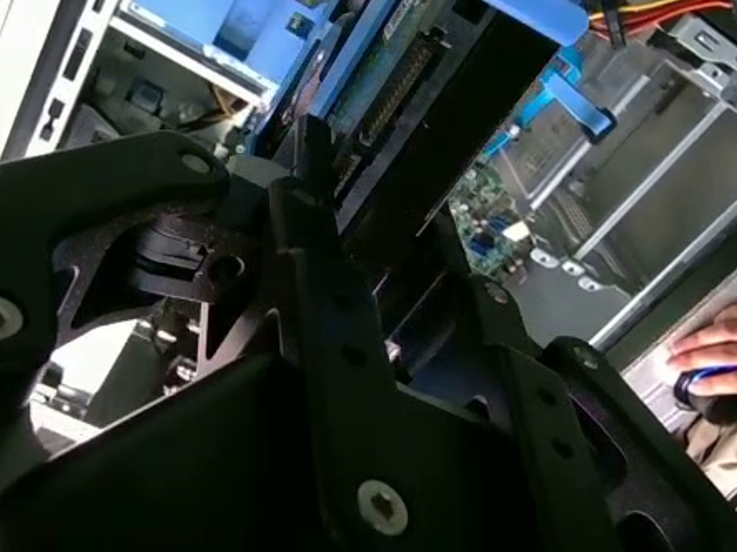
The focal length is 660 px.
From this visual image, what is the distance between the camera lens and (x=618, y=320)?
1.273 ft

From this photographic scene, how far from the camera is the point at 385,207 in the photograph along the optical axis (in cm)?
13.4

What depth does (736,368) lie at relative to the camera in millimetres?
584

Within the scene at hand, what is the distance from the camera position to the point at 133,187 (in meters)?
0.093

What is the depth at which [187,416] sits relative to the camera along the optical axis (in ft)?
0.239

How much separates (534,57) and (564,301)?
37.3 centimetres

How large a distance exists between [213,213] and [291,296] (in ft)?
0.093

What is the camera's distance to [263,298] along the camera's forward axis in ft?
0.330

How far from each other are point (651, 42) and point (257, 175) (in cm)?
29.4

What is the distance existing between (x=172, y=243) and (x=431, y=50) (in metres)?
0.063

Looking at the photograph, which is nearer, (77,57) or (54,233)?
(54,233)

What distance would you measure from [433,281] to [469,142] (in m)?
0.029

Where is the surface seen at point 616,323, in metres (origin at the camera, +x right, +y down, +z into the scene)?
(0.141, 0.027, 0.389)

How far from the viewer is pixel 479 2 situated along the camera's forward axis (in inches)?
4.76

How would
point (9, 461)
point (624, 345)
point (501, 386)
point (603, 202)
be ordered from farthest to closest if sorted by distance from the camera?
1. point (603, 202)
2. point (624, 345)
3. point (501, 386)
4. point (9, 461)

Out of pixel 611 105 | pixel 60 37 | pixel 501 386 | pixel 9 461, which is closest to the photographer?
pixel 9 461

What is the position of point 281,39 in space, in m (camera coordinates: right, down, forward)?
(-0.039, -0.106, 0.287)

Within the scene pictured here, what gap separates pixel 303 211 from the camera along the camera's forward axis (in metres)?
0.115

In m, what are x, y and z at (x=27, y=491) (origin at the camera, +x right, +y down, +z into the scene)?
(-0.031, 0.020, 0.059)

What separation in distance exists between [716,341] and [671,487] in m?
0.548

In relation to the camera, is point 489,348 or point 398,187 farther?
point 398,187

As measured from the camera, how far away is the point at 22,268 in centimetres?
7.2

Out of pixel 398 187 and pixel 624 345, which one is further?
pixel 624 345
